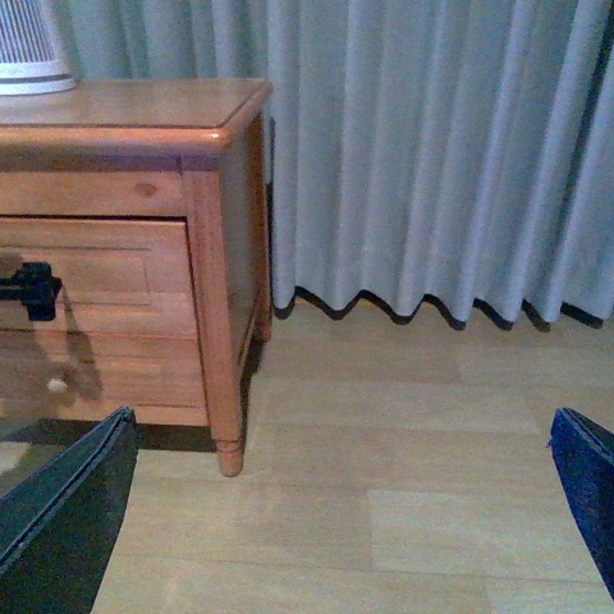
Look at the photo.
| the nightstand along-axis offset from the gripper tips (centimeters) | 40.5 |
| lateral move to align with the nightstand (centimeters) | 9.0 to the left |
